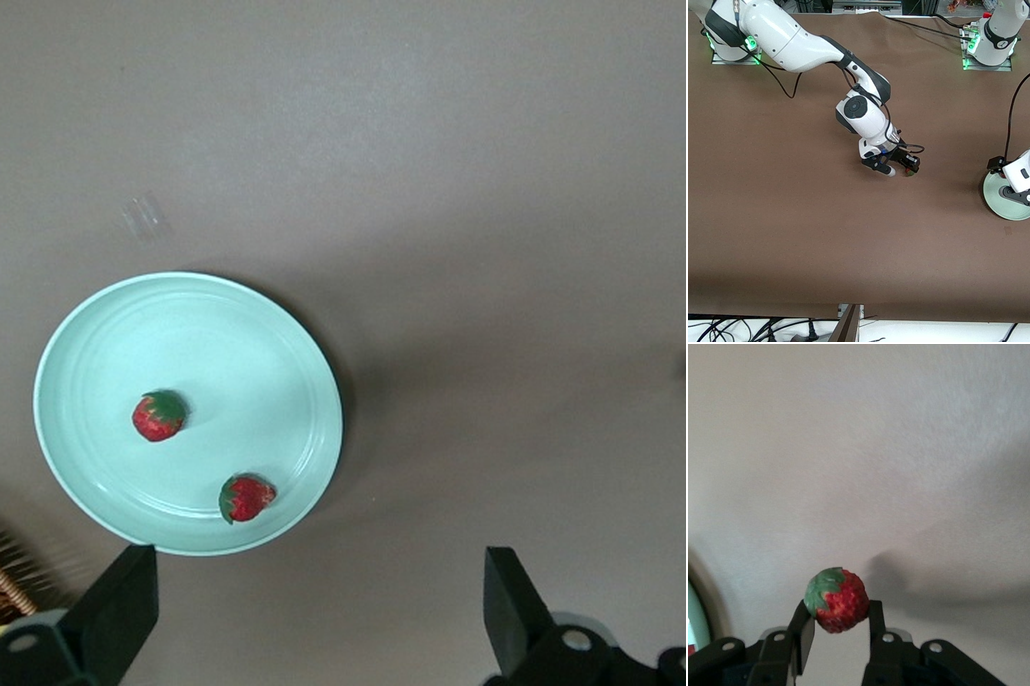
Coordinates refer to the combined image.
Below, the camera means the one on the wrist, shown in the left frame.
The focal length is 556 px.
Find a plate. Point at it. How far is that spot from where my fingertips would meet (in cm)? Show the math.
Where the fingertips would meet: pixel (322, 558), depth ≈ 16.4 cm
Plate: pixel (187, 343), depth ≈ 36.3 cm
Ahead = object depth - fingertip depth = 36.3 - 16.4 = 19.9 cm
Right of the fingertips ≈ -10.1 cm
Down from the fingertips ≈ -6.6 cm
Straight-line distance = √(ahead² + right² + down²) = √(19.9² + (-10.1)² + (-6.6)²) = 23.3 cm
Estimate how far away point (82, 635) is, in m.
0.11
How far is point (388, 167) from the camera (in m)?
0.34
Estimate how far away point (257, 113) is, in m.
0.33
